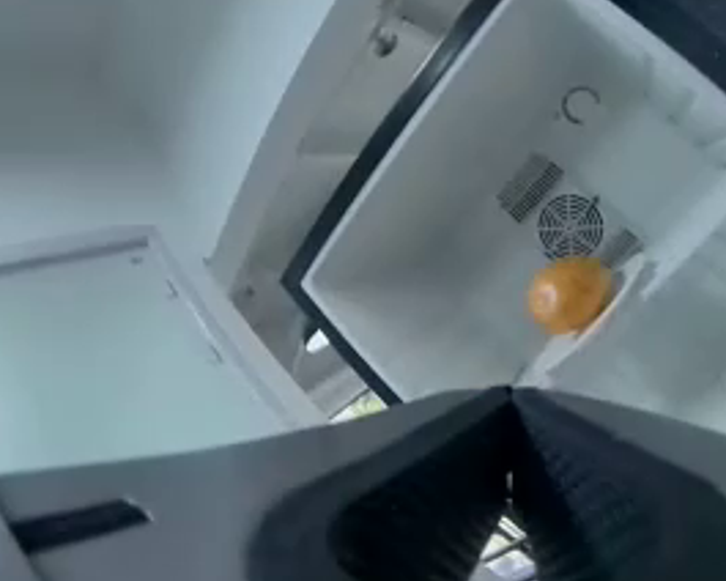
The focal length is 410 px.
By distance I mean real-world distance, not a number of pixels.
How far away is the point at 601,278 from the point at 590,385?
27.6cm

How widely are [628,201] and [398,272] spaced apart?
345 millimetres

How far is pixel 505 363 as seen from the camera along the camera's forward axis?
1.952ft

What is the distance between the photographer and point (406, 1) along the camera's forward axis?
340.0 centimetres

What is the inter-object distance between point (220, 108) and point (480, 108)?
2046mm

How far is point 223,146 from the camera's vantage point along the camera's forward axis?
7.082 feet

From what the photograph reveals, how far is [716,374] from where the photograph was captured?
0.44m

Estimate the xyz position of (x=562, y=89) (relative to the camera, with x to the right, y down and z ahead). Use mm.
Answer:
(268, -278, 482)

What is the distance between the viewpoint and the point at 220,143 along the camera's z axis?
2.17 metres

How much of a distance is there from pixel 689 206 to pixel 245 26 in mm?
2146

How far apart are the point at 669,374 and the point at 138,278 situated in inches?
89.81

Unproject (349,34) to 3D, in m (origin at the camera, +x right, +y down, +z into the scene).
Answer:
(-0.127, -1.122, 1.679)

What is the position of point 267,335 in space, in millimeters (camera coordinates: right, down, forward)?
(-964, 460, 4474)

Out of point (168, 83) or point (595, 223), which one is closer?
point (595, 223)

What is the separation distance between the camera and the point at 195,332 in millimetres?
2144

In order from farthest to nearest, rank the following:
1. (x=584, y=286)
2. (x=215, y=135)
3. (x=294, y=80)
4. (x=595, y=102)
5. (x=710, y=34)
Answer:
(x=215, y=135)
(x=294, y=80)
(x=595, y=102)
(x=584, y=286)
(x=710, y=34)

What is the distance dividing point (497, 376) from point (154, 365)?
178.9 cm

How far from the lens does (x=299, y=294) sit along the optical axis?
532mm

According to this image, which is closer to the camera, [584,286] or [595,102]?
[584,286]

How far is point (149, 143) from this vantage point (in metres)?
2.66

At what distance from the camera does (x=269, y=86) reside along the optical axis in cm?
184.4

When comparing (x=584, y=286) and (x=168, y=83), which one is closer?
(x=584, y=286)

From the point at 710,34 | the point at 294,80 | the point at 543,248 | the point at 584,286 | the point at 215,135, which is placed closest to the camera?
the point at 710,34
